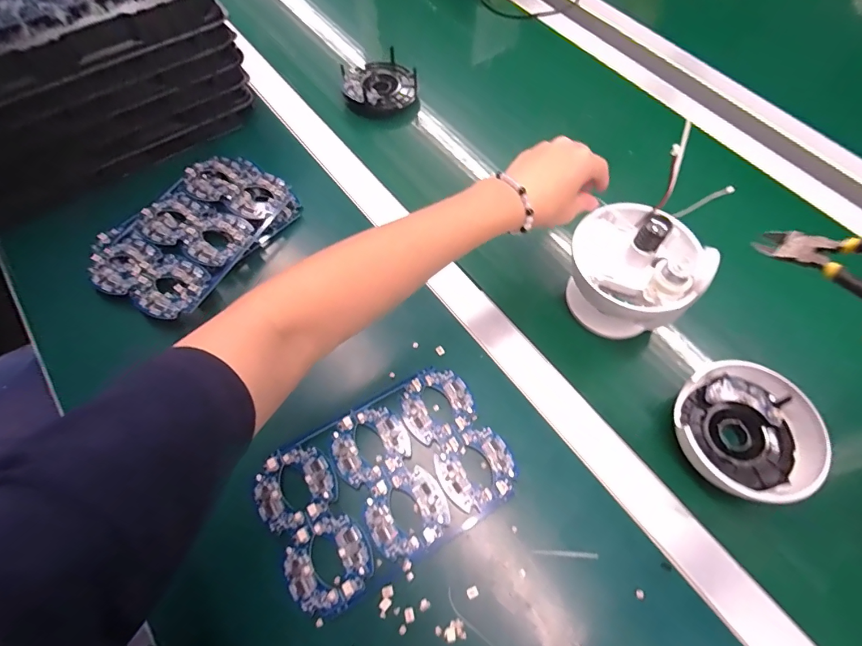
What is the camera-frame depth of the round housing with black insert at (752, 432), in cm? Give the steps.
Edge pixels: (674, 432), (827, 432)
Real span parallel to the image plane ≈ 13.3 cm
Span in the image = 827 - 674 = 153 px
Focal length ≈ 430 px
Distance = focal length · real span / span in the image = 430 · 13.3 / 153 = 37.4 cm
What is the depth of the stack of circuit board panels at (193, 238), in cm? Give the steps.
Edge pixels: (113, 297), (274, 175)
Real span parallel to the image plane ≈ 21.6 cm
Span in the image = √((274 - 113)² + (297 - 175)²) = 202 px
Distance = focal length · real span / span in the image = 430 · 21.6 / 202 = 46.0 cm
